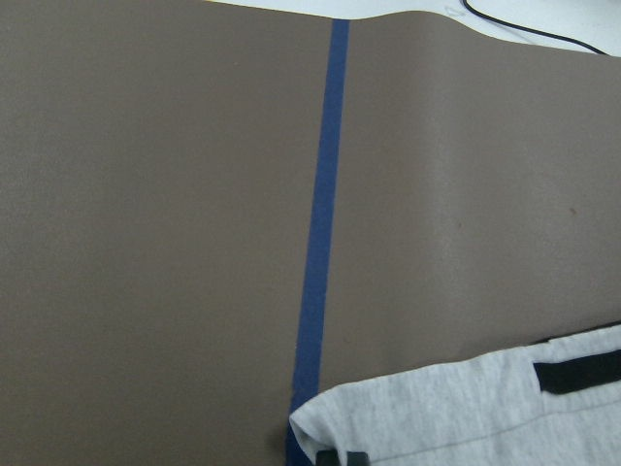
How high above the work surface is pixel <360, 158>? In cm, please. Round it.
0 cm

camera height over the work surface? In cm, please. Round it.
18 cm

